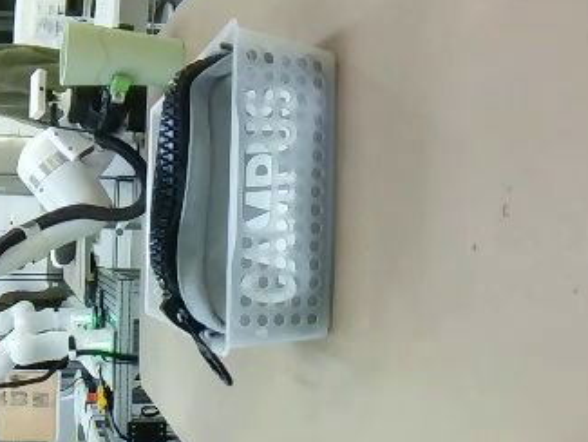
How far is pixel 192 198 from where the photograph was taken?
17.32 inches

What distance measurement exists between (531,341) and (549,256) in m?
0.04

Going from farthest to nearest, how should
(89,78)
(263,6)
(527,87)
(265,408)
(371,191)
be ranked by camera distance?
(89,78)
(263,6)
(265,408)
(371,191)
(527,87)

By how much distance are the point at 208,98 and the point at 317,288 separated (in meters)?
0.15

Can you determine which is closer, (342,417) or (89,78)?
(342,417)

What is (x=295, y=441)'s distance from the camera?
1.560 ft

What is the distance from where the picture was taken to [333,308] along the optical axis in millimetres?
432

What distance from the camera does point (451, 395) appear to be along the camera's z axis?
1.008 feet

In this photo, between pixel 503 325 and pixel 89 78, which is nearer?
pixel 503 325

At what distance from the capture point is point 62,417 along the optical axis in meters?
3.15

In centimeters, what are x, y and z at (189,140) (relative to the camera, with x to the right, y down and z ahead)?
(-6.9, -5.5, 43.2)

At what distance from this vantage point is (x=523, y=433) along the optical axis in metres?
0.26

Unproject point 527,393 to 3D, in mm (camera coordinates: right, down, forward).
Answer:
(100, 70, 257)

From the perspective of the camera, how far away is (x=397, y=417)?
0.35 m

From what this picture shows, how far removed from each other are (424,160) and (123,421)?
204.2 centimetres

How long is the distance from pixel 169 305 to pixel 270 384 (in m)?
0.14

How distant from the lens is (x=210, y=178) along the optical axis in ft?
1.45
